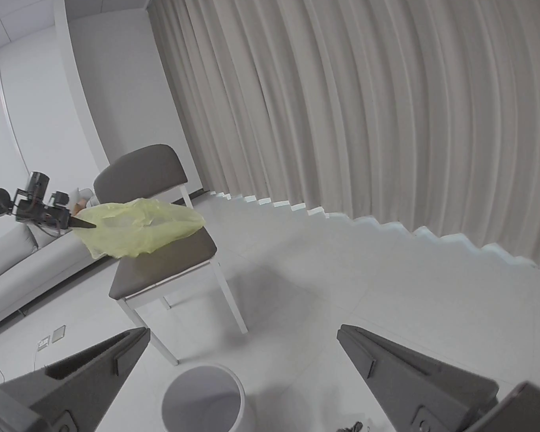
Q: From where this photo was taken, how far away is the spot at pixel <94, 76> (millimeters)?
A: 1621 millimeters or so.
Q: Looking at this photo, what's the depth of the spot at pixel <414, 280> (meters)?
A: Roughly 0.824 meters.
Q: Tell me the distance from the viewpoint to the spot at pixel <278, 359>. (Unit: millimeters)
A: Somewhere near 653 millimeters.
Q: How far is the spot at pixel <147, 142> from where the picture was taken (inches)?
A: Around 88.2 inches.
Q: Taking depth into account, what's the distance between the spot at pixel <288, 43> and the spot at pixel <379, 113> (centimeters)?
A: About 76.5 centimeters apart.
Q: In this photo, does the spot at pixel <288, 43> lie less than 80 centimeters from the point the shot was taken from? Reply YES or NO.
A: NO.
